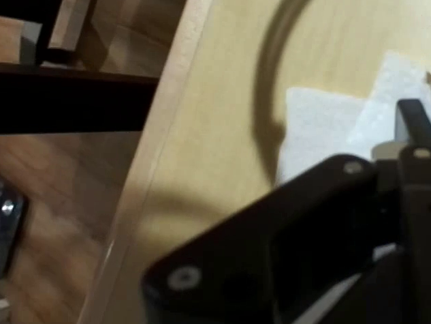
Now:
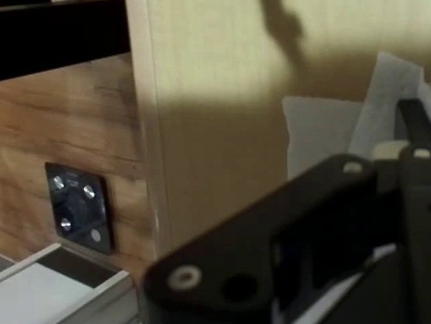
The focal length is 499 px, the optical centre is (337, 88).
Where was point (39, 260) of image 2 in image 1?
out of view
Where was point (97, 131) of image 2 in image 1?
[43, 152]
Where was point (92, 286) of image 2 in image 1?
out of view
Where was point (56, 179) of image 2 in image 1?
out of view
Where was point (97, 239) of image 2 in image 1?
out of view
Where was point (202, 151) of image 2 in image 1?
out of view
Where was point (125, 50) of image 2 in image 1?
[103, 130]
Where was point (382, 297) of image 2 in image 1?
on the gripper
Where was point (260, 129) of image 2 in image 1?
out of view
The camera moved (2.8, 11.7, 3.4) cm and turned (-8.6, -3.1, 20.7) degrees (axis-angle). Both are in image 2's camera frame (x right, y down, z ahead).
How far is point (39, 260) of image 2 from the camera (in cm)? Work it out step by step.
Same point in image 1: out of view, so can't triangulate
Estimated depth ≈ 174.6 cm
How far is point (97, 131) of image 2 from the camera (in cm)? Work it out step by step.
Same point in image 1: (43, 152)
Lens distortion: small
Corrected for the turn = (43, 152) rotated by (8.6, 3.1, -20.7) degrees = (110, 168)
Disparity in y = 168 − 131 = 37 px
Pixels from centre = 168 − 88 = 80 px
Depth = (focal length × move down − pixels from centre × move ahead) ÷ disparity = (499 × 11.7 − 80 × 3.4) ÷ 37 = (5838.3 − 272) ÷ 37 = 5566.3 ÷ 37 = 150.4 cm
